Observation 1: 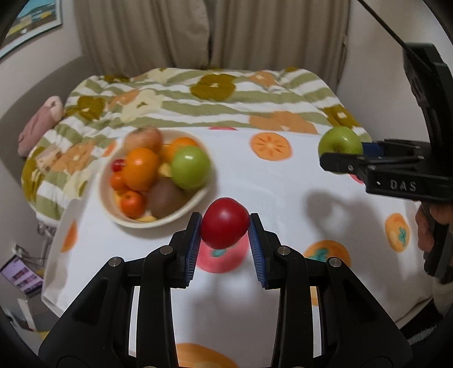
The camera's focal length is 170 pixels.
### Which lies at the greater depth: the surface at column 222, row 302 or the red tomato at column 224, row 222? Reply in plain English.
The surface at column 222, row 302 is further away.

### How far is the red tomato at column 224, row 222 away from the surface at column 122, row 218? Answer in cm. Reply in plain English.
Just about 17.8 centimeters.

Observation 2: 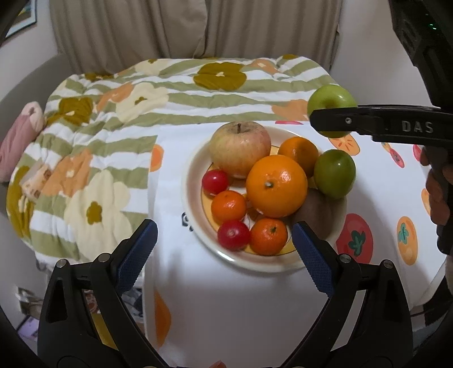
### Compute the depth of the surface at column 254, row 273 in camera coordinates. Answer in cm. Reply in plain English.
Maybe 15.8 centimeters.

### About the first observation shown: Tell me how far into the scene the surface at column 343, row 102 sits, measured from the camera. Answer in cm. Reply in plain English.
Its depth is about 104.1 centimeters.

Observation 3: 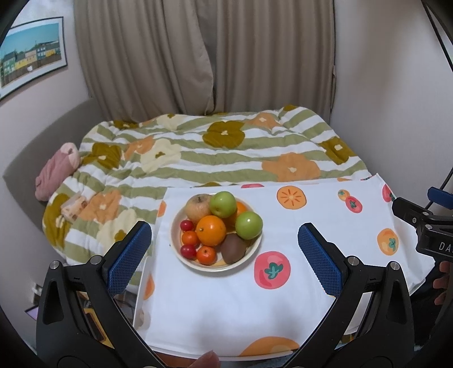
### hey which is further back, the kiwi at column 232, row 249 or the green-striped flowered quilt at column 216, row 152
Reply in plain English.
The green-striped flowered quilt is farther.

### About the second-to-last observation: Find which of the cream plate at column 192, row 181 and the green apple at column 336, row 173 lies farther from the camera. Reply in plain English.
Looks like the cream plate.

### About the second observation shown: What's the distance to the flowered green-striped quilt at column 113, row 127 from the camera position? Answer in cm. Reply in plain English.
Looks like 58.6 centimeters.

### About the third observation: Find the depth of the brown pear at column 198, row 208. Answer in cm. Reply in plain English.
Roughly 35.2 centimeters.

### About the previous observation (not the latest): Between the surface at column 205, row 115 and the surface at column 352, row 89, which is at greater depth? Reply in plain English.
The surface at column 352, row 89 lies farther out.

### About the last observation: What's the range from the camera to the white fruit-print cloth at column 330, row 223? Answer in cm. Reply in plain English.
That's 36.2 centimeters.

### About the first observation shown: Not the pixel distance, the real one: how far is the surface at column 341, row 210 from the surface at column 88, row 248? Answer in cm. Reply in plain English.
Around 41.2 centimeters.

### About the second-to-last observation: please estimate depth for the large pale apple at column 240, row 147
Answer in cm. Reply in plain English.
The large pale apple at column 240, row 147 sits about 17.3 centimeters away.

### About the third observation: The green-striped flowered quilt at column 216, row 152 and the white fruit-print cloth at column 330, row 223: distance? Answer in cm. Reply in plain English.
About 69.3 centimeters apart.

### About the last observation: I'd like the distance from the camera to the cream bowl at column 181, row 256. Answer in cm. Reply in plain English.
The camera is 30.6 centimeters from the cream bowl at column 181, row 256.

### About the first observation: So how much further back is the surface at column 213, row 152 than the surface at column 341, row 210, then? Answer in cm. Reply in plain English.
The gap is 8.1 centimeters.

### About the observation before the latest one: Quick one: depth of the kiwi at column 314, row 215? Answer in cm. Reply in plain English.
I'd estimate 15.5 centimeters.

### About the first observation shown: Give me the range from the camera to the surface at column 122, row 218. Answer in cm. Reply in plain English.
I'd say 20.8 centimeters.

